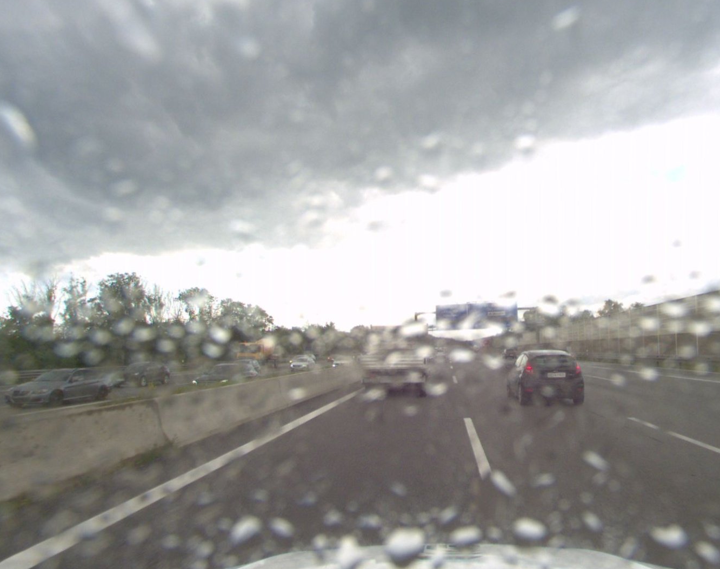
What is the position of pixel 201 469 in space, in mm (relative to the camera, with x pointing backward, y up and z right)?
(-6981, -2411, -2026)

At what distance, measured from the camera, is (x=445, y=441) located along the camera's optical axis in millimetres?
8380

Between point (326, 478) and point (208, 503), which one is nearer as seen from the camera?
point (208, 503)

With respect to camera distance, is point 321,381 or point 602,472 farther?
point 321,381

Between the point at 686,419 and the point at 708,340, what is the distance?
1377 inches

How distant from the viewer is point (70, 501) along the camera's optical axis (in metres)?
5.77

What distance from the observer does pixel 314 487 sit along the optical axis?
5.84 metres

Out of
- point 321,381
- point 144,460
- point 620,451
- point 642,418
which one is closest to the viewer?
point 620,451

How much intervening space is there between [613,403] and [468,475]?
364 inches

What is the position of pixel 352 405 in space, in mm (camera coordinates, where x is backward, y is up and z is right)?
(-14472, -3336, -145)

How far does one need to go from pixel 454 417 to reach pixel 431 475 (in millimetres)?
5374

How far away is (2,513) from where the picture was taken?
534cm

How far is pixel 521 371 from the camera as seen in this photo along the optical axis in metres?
11.7

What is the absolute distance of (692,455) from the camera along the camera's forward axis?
6563mm

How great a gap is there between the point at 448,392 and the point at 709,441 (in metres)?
10.7

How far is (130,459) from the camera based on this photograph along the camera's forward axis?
292 inches

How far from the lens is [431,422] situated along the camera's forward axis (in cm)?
1073

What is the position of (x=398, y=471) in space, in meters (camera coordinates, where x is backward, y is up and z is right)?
(-6.37, -2.32, 0.50)

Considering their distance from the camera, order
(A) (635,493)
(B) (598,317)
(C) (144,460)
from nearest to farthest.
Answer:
(A) (635,493) < (C) (144,460) < (B) (598,317)

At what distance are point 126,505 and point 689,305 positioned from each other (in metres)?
47.4

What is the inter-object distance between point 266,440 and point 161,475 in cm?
259

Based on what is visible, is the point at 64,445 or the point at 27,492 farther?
the point at 64,445

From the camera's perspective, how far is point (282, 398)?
47.1 ft
